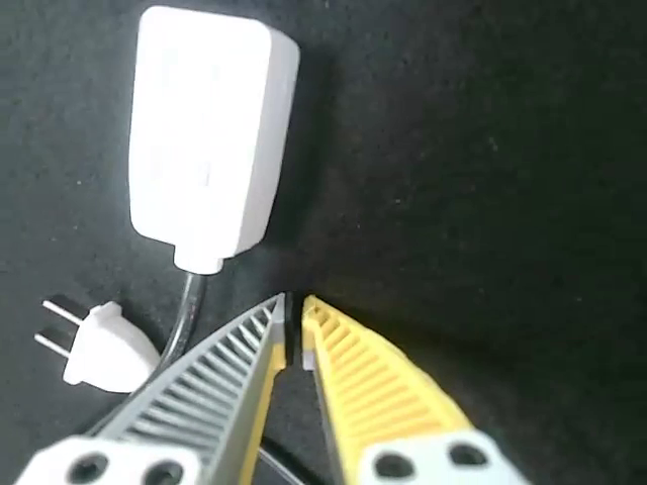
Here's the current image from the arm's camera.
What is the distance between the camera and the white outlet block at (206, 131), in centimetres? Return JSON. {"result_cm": 10.6}
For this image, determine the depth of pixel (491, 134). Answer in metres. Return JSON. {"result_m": 0.108}
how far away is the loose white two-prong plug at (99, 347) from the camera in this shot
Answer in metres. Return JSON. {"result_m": 0.151}
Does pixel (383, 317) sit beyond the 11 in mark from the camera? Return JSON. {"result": false}
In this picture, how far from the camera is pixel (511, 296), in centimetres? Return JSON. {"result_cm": 11.8}
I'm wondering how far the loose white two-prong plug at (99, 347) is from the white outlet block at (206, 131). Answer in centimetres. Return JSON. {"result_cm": 8.8}
